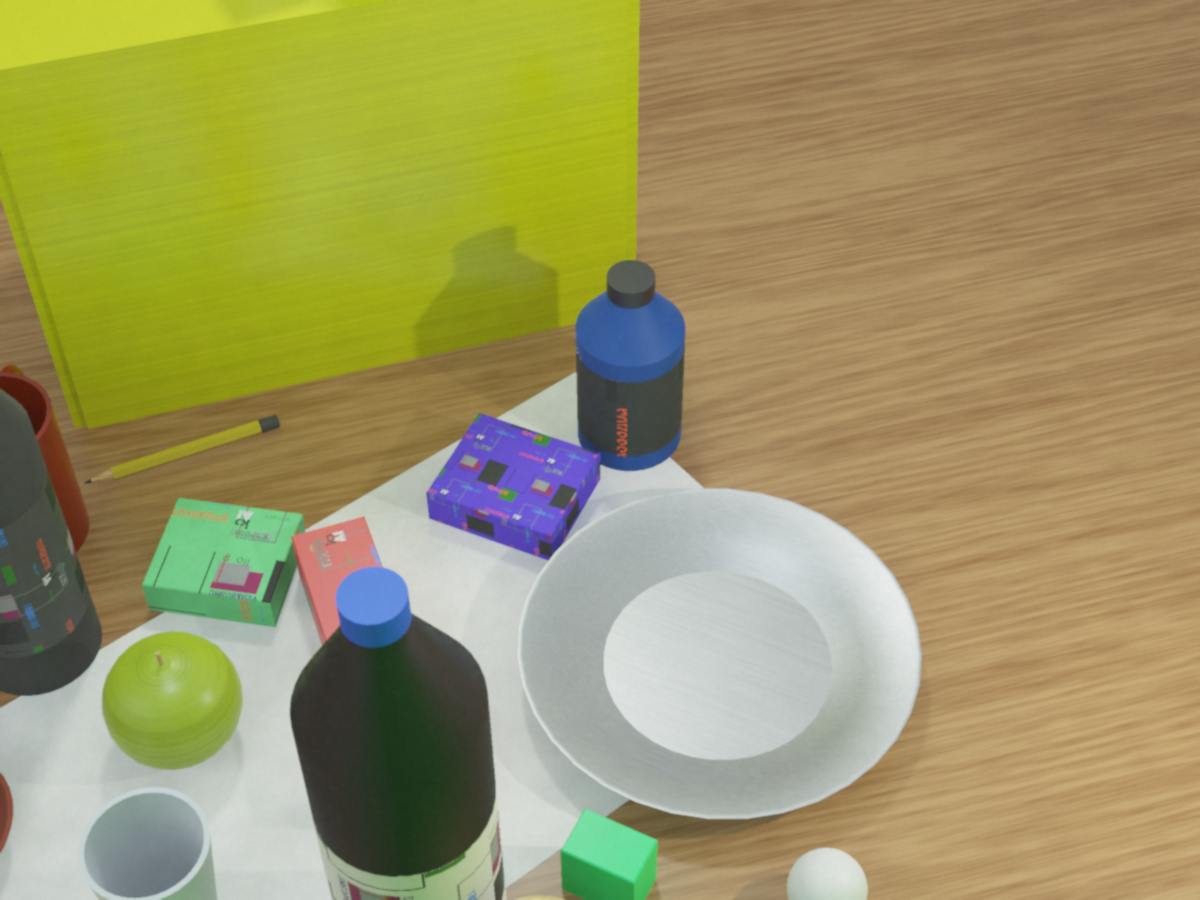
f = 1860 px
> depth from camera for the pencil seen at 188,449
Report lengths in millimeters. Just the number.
1226
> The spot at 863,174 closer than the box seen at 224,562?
no
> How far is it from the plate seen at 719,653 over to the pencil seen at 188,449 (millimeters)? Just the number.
379
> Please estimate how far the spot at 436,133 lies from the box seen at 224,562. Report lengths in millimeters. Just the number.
295
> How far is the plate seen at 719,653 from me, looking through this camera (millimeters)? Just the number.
1121
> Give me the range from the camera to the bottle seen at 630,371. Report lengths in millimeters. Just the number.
1151
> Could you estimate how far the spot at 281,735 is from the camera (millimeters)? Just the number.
1089
